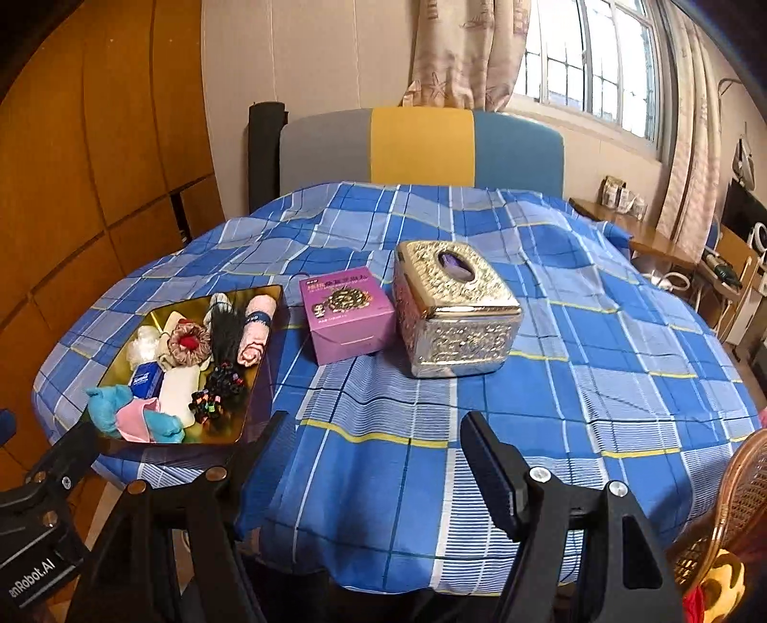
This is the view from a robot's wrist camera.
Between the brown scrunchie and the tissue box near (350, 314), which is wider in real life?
the tissue box

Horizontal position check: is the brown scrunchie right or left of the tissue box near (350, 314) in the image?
left

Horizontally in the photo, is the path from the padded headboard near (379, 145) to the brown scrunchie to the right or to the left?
left

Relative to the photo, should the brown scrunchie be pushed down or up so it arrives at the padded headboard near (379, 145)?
up

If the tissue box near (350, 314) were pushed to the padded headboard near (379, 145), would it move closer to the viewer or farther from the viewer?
farther

